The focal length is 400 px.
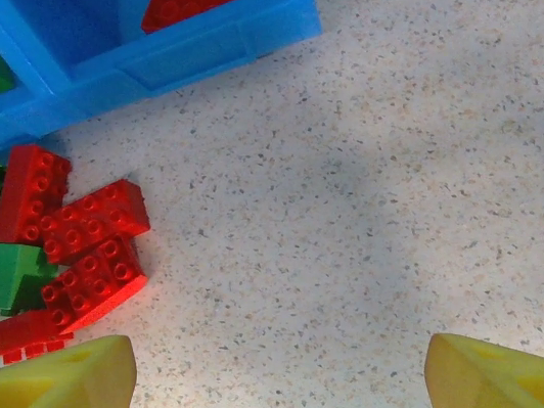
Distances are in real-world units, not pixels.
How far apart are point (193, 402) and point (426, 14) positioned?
0.262 meters

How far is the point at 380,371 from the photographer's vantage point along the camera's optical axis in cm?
19.9

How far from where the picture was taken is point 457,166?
0.212 meters

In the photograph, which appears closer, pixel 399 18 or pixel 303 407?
pixel 303 407

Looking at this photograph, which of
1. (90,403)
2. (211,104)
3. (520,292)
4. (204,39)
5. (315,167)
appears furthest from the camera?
(211,104)

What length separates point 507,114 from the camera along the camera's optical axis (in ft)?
0.694

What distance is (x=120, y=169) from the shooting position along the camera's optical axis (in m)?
0.271

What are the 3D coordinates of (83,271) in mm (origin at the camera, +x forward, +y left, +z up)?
(236, 112, -40)

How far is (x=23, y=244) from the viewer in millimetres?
242

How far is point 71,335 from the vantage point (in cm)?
24.2

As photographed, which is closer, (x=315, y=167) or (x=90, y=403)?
(x=90, y=403)

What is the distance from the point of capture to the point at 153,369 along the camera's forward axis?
0.232m

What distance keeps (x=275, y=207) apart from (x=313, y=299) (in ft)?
0.186

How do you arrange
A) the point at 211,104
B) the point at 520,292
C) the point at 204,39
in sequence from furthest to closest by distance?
the point at 211,104, the point at 204,39, the point at 520,292

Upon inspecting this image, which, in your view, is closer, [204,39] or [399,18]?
[204,39]

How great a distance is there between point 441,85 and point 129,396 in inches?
8.50

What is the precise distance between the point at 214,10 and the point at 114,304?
17.6 centimetres

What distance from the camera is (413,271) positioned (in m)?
0.206

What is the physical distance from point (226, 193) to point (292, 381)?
0.113 m

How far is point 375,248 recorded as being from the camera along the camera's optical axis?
0.214 meters

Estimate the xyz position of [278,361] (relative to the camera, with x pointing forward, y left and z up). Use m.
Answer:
(0.214, -0.004, -0.085)

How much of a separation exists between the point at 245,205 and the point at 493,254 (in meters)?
0.135

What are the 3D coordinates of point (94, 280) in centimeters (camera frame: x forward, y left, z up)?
(23.3, 10.4, -4.5)
